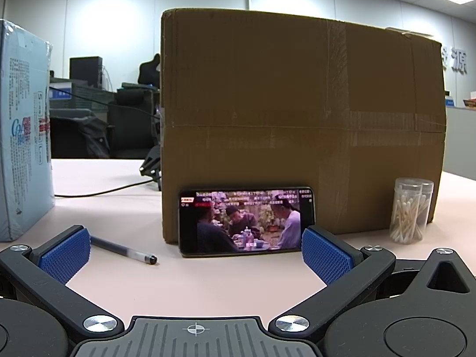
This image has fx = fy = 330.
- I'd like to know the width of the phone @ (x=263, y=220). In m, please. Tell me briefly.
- The span of the phone @ (x=263, y=220) from edge to edge is 0.076 meters.
